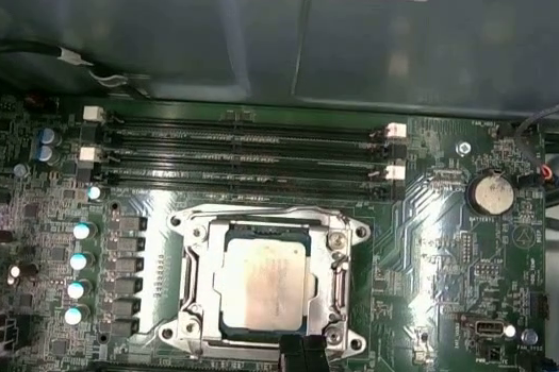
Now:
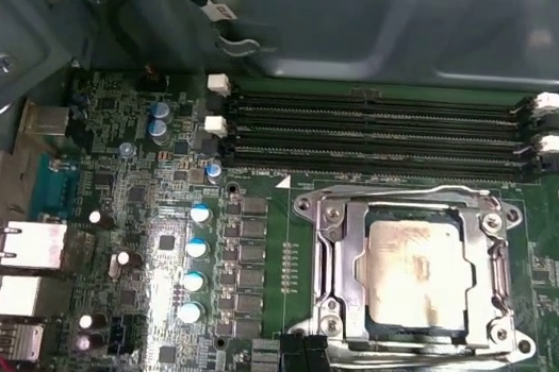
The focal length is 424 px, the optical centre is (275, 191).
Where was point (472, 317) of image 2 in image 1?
[310, 321]
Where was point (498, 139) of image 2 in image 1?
[356, 162]
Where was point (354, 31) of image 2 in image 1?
[209, 70]
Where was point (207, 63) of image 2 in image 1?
[91, 86]
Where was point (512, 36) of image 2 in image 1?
[352, 78]
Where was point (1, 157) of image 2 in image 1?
out of view
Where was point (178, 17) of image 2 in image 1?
[42, 62]
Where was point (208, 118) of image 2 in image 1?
[82, 149]
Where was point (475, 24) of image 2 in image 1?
[312, 71]
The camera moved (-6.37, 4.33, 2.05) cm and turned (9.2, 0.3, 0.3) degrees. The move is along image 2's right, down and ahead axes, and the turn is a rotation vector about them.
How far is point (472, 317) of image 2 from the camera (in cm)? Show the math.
In image 1: (310, 321)
Lens distortion: small
Without the rotation = (310, 321) rotated by (-9.2, -0.3, -0.3) degrees = (311, 400)
Shift in x = 311 - 472 = -161 px
Pixels from centre = 311 - 275 = 36 px
Depth = (focal length · move right - pixels from centre · move ahead) / shift = (424 · (-6.37) - 36 · 2.05) / (-161) = (-2700.88 - 73.8) / (-161) = -2774.68 / (-161) = 17.2 cm
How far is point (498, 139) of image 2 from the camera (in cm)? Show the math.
In image 1: (356, 162)
Lens distortion: small
Without the rotation = (356, 162) rotated by (-9.2, -0.3, -0.3) degrees = (354, 230)
Shift in x = 354 - 498 = -144 px
Pixels from centre = 354 - 275 = 79 px
Depth = (focal length · move right - pixels from centre · move ahead) / shift = (424 · (-6.37) - 79 · 2.05) / (-144) = (-2700.88 - 161.95) / (-144) = -2862.83 / (-144) = 19.9 cm
